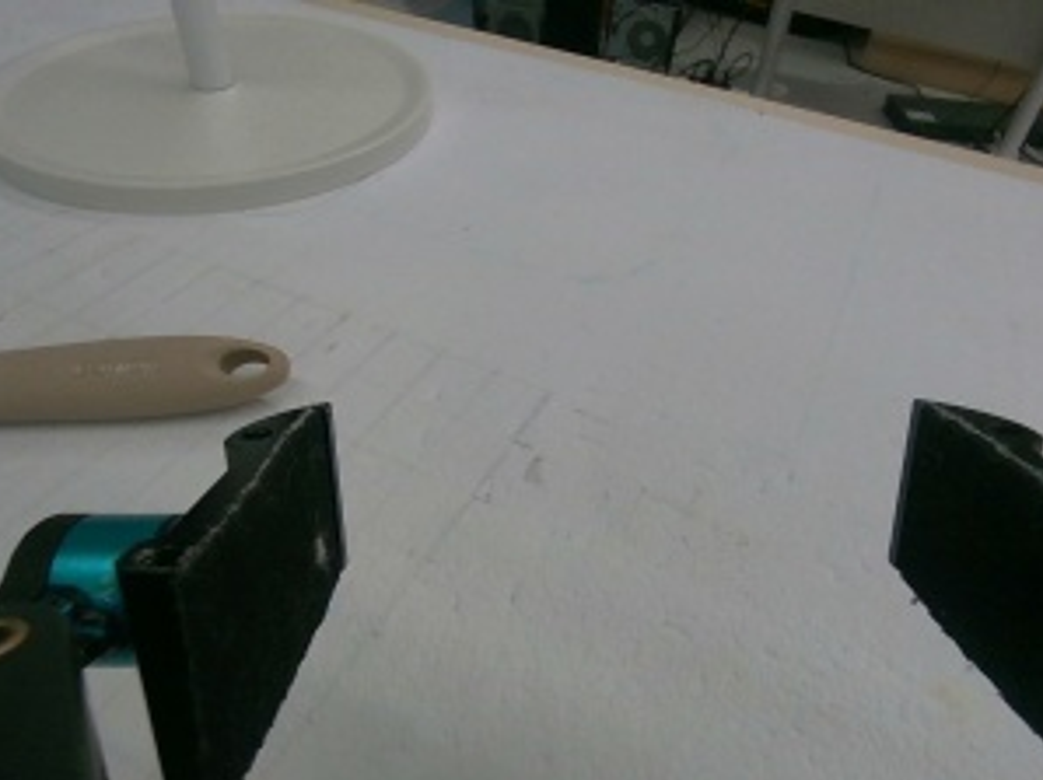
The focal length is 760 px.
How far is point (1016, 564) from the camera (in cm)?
8.0
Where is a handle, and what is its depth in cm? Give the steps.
Position in the image: (169, 376)
Edges: (40, 349), (45, 422)
Span in pixels = sqrt((45 - 40)^2 + (422 - 349)^2) = 73 px
Physical span ≈ 2.1 cm
Distance = focal length * physical span / span in pixels = 760 * 2.1 / 73 = 21.9 cm
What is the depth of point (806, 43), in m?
2.44
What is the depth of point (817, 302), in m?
0.28
